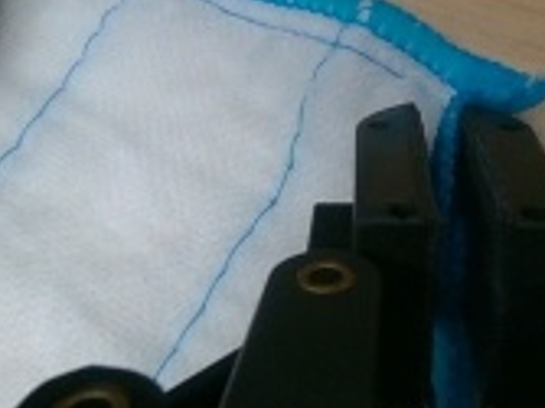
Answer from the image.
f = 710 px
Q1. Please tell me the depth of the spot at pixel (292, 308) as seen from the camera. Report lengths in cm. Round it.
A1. 7

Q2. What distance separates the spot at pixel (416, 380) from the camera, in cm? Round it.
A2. 8

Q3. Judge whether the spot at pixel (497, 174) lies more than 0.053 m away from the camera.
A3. yes

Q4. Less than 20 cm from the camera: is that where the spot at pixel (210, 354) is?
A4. yes

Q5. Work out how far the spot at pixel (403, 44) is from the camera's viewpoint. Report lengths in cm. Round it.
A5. 11

